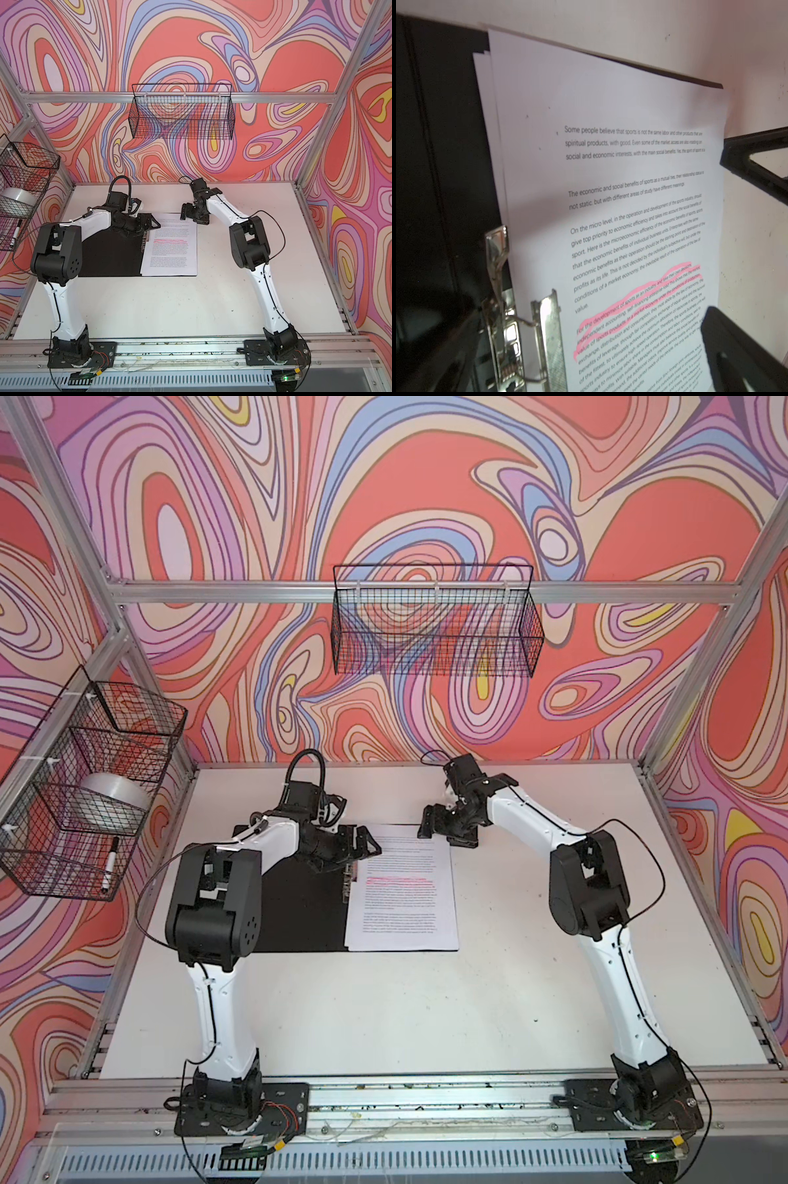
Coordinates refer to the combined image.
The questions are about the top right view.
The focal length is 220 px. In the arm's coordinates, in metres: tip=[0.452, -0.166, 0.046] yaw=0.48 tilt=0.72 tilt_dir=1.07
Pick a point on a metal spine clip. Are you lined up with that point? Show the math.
Metal spine clip: pixel (507, 328)
Where the gripper would land if lowered straight down: (547, 293)
Offset right in the image ≈ -0.021 m
Offset up in the image ≈ -0.010 m
Image right, in the arm's axes = (cos(yaw), sin(yaw)) = (cos(0.48), sin(0.48)) = (0.887, 0.462)
Image up, in the arm's axes = (-sin(yaw), cos(yaw)) = (-0.462, 0.887)
Move = offset right × image right + offset up × image up = -0.021 × (0.887, 0.462) + (-0.010) × (-0.462, 0.887) = (-0.014, -0.019) m
Goal = tip + move = (0.452, -0.166) + (-0.014, -0.019) = (0.438, -0.185) m
Distance to move = √((-0.014)² + (-0.019)²) = 0.024 m
Lined up (within 0.02 m)? 0.024 ≥ 0.02, so no
